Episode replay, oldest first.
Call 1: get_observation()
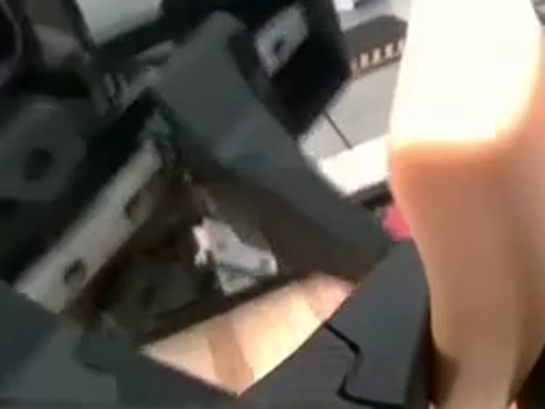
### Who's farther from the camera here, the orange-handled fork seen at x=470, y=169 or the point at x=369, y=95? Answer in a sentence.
The point at x=369, y=95 is further.

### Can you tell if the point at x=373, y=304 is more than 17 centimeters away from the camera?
No.

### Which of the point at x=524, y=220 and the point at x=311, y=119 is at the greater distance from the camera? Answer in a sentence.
The point at x=311, y=119 is deeper.

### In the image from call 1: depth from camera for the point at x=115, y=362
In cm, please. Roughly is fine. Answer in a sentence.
I'd estimate 13 centimeters.

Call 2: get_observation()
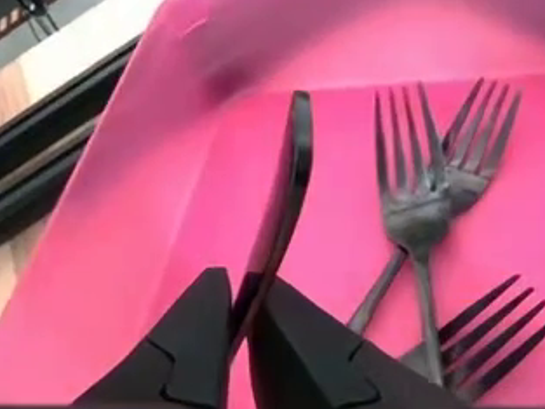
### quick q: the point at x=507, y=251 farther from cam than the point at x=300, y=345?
Yes.

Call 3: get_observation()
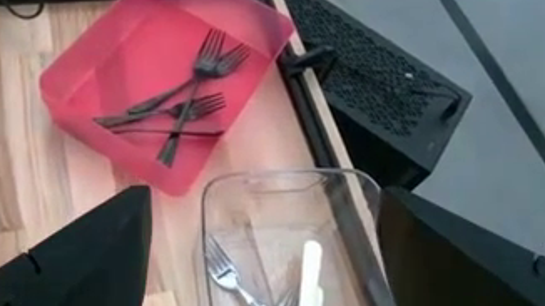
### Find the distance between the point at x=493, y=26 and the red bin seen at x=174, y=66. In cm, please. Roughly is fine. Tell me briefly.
About 194 centimeters.

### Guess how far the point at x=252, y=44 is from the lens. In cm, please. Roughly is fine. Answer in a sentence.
That's 68 centimeters.

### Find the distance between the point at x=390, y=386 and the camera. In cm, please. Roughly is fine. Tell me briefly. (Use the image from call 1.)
About 6 centimeters from the camera.

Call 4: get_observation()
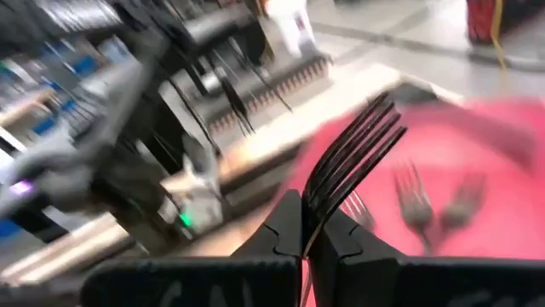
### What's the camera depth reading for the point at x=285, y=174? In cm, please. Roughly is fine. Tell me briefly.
Somewhere near 36 centimeters.

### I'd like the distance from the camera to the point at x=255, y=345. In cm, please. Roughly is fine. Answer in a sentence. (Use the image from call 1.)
The camera is 58 centimeters from the point at x=255, y=345.

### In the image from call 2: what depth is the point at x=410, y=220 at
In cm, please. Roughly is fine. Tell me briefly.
Looks like 23 centimeters.

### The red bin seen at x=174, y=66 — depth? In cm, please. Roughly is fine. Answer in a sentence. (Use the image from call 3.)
I'd say 64 centimeters.

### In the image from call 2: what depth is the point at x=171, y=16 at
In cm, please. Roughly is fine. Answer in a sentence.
It's roughly 26 centimeters from the lens.

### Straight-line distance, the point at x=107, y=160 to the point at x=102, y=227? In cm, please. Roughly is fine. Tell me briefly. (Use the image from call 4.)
Close to 26 centimeters.

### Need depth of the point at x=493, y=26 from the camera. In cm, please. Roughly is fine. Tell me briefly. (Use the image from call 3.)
Estimated at 225 centimeters.

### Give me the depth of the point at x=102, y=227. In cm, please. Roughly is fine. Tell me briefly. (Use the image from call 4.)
Roughly 46 centimeters.

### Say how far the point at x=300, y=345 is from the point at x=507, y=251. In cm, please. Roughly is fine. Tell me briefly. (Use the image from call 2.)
~16 centimeters

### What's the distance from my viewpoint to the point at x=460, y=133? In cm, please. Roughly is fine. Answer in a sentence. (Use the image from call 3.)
The camera is 190 centimeters from the point at x=460, y=133.

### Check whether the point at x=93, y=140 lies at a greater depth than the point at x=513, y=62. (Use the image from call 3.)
No.

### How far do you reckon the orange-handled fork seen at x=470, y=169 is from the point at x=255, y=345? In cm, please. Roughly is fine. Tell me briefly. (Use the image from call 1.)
Roughly 54 centimeters in a straight line.

